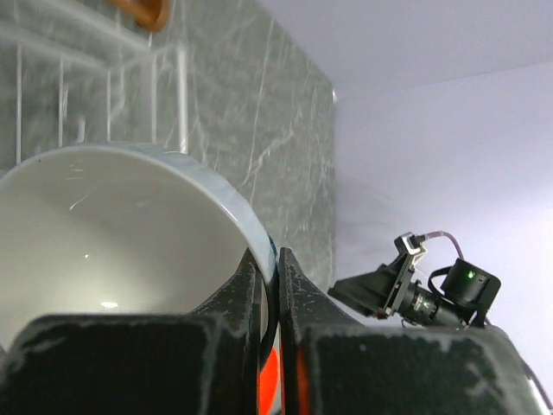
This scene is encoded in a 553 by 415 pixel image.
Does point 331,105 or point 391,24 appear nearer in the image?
point 391,24

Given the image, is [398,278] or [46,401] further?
[398,278]

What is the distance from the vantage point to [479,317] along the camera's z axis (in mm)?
508

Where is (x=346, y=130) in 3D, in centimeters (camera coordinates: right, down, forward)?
(19.5, -21.8, 93.7)

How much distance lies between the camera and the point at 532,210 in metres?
0.718

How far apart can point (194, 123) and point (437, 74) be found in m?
0.650

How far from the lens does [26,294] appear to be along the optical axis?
0.144 metres

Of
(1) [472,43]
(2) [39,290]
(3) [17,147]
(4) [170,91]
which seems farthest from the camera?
(1) [472,43]

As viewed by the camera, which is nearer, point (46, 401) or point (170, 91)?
point (46, 401)

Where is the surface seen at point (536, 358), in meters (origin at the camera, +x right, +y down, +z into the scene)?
(0.544, 0.310, 0.699)

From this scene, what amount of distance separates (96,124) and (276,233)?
36.2cm

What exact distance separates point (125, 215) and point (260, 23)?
0.534 metres

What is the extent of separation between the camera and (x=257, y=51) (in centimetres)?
56.7

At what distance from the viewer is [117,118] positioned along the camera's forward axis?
33.2cm

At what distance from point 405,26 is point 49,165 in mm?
687

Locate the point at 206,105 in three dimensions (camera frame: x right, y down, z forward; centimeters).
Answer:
(-9.3, -14.0, 45.0)

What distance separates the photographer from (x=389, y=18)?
23.99 inches

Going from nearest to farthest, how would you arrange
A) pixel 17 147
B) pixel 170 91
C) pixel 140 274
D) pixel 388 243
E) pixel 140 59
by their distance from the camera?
pixel 140 274 < pixel 17 147 < pixel 140 59 < pixel 170 91 < pixel 388 243

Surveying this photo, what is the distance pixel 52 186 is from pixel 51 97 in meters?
0.197

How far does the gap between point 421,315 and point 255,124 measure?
40.2cm

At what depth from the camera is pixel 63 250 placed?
15.1cm

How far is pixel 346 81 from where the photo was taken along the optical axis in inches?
34.30

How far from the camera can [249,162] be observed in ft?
1.759
